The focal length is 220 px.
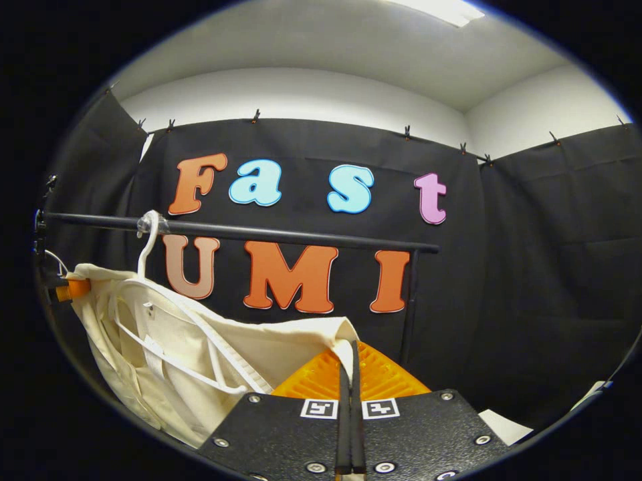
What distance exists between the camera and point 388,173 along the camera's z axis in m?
0.92

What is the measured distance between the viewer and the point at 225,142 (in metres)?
0.91

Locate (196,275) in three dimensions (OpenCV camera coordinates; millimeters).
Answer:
(-568, 172, 832)

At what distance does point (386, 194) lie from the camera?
2.978 feet

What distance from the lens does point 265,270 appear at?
0.84 m

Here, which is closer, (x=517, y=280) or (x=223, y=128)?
(x=517, y=280)

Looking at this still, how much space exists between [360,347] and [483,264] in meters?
1.16

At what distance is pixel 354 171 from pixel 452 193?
535 mm

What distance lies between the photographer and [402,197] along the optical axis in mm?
905

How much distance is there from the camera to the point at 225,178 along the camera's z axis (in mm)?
888

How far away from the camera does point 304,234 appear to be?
283 millimetres

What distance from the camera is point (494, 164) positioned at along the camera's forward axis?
0.90 metres

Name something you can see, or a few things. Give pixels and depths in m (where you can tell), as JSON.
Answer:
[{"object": "black rail", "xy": [239, 230], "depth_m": 0.255}, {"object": "white hanger", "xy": [142, 261]}]

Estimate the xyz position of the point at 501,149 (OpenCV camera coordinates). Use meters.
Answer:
(1.524, -0.935, 1.184)

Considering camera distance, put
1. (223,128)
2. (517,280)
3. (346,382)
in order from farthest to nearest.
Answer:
1. (223,128)
2. (517,280)
3. (346,382)

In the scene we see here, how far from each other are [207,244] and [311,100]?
1.19m

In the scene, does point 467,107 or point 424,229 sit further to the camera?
point 467,107

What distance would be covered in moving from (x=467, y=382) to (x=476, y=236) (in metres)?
1.06
